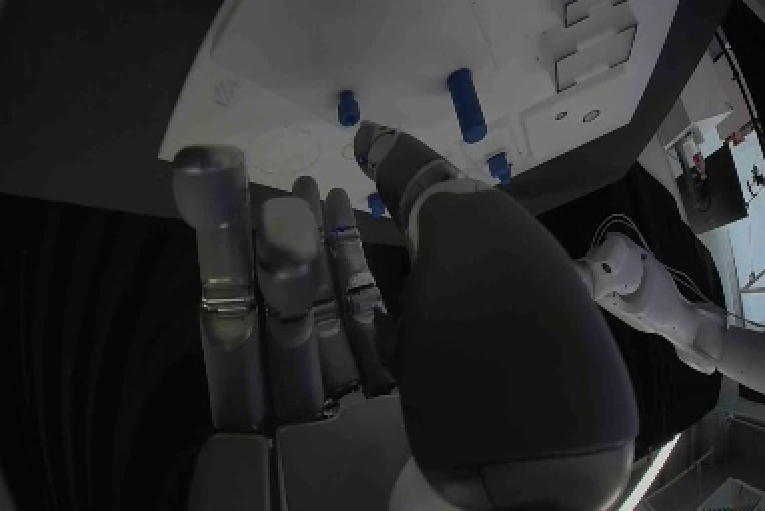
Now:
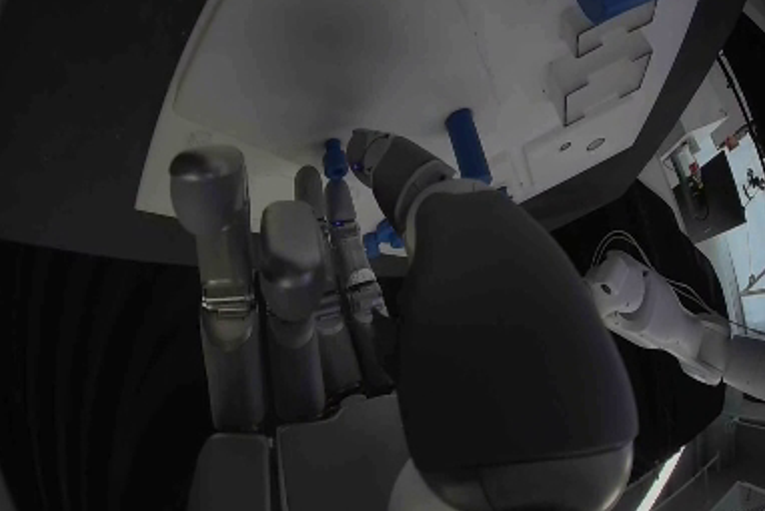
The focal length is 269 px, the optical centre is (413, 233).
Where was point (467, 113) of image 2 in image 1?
[466, 73]
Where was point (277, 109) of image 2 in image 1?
[300, 61]
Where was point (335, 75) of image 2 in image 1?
[352, 33]
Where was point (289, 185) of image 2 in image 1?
[303, 139]
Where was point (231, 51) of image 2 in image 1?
[266, 7]
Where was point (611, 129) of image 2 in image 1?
[605, 102]
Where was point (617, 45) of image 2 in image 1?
[603, 17]
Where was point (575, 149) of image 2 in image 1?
[571, 119]
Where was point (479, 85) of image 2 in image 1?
[476, 48]
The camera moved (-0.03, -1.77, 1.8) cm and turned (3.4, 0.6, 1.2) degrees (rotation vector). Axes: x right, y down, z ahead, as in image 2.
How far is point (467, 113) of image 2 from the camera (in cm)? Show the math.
Same point in image 1: (466, 73)
Lens distortion: too large to triangulate
Estimated depth ~ 14.2 cm
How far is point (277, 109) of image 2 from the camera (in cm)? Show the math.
Same point in image 1: (300, 61)
Lens distortion: too large to triangulate
Estimated depth ~ 10.2 cm
